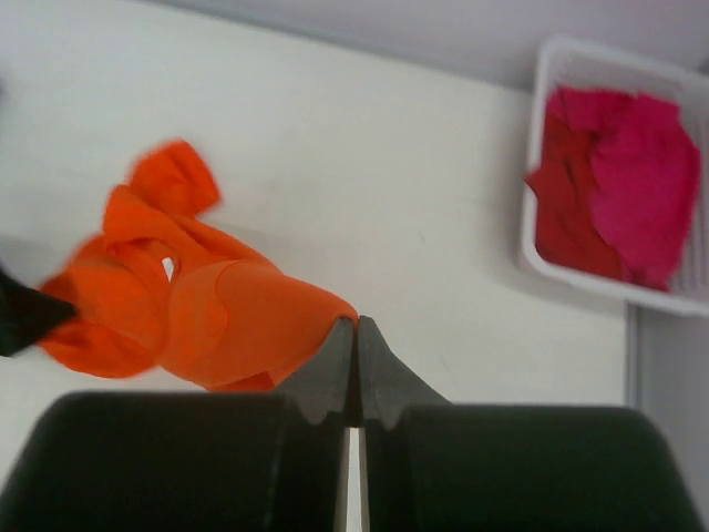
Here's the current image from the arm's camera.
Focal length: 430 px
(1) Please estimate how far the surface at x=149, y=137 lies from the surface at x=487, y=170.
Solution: 484 mm
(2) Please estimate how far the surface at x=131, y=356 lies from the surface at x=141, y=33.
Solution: 494 mm
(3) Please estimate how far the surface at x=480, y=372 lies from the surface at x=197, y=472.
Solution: 545 mm
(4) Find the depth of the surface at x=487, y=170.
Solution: 630 mm
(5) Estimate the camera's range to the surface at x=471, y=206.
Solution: 608 mm
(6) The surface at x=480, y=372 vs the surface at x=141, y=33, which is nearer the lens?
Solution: the surface at x=480, y=372
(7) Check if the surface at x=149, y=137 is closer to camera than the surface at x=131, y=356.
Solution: no
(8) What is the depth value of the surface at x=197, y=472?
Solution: 30 mm
